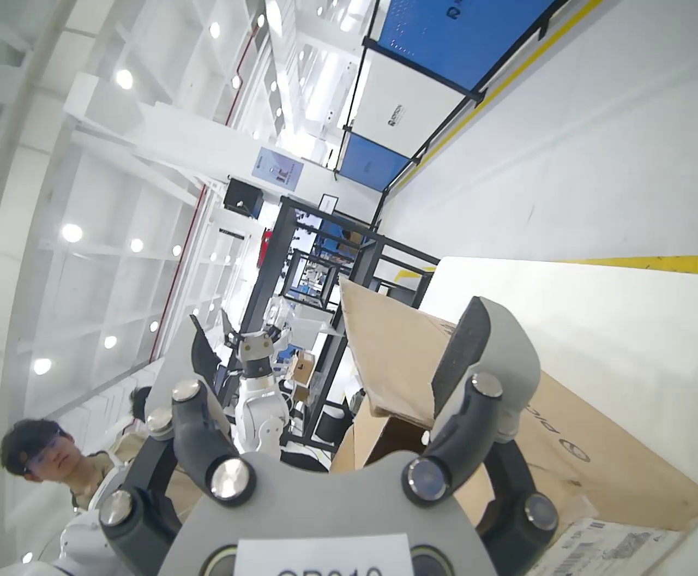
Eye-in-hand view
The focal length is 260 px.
Input: Need the closer of point (458, 175) and point (603, 290) to the camera.
Output: point (603, 290)
Input: What's the camera-distance offset of point (503, 128) beyond point (593, 319), in centimeters? No need to be exact. Spell it out.
Output: one hundred forty-eight centimetres
Input: Looking at this photo, what's the depth of point (369, 50), in centimeters? No need to be exact. Spell it out.
Output: two hundred twenty-five centimetres
Input: I'd like the distance from the camera to point (400, 63). Answer in centimeters. No need to be exact. Spell it out.
Output: two hundred twenty-five centimetres
Input: What depth would a depth sensor at the camera report for point (392, 60), in centimeters? No need to be exact. Spell it out.
Output: two hundred twenty-seven centimetres
Input: Please give distance of point (458, 175) from point (400, 63). Answer in centimeters. No need to be exact. Spell it out.
Output: one hundred seventeen centimetres
